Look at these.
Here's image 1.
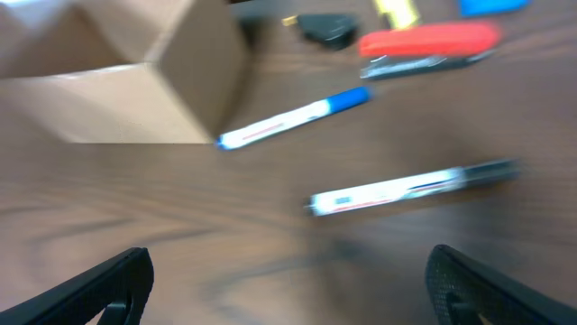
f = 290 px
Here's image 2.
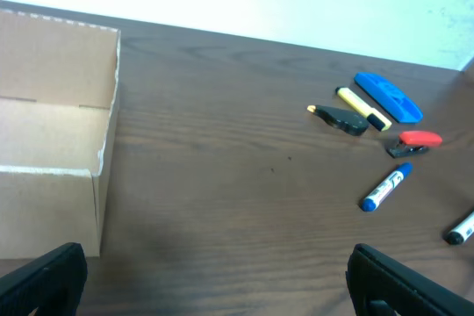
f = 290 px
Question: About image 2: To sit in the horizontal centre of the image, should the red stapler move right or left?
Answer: left

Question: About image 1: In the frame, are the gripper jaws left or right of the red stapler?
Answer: left

